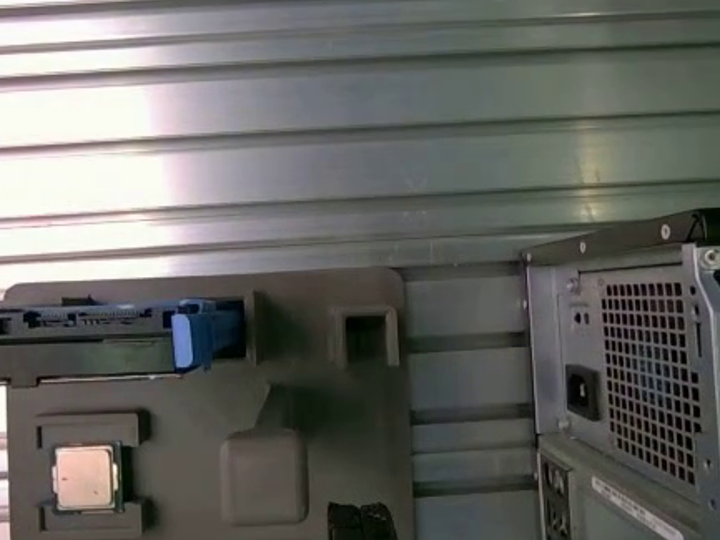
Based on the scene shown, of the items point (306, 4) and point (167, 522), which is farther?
point (306, 4)

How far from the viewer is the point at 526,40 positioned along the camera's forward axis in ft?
1.243

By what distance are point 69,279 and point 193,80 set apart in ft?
0.430

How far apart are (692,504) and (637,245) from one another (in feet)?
0.309

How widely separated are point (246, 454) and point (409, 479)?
0.544ft

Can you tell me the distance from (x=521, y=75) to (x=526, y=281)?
0.117m

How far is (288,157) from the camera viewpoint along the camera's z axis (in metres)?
0.366

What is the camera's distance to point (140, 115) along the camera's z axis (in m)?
0.361

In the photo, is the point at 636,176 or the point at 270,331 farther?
the point at 636,176

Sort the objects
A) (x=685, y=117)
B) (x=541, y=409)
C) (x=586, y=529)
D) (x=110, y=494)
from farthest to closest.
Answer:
(x=685, y=117)
(x=541, y=409)
(x=110, y=494)
(x=586, y=529)

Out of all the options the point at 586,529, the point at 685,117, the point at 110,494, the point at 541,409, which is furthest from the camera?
the point at 685,117

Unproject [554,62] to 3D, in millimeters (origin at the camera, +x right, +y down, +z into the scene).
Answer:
(110, -118, 379)

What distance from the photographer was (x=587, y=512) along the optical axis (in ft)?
0.983

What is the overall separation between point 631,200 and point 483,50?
119 millimetres

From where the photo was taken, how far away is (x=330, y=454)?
356 millimetres

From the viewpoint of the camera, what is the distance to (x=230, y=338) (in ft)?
0.947

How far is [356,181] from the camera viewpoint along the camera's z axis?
36.8cm

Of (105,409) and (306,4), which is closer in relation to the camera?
(105,409)

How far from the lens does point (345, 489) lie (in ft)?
1.165

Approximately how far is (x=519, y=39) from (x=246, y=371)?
9.50 inches

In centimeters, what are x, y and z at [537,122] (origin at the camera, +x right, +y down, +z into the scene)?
(10.0, -8.3, 37.7)

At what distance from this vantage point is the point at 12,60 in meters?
0.358

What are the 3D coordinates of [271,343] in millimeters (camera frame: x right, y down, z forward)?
(-48, 40, 356)
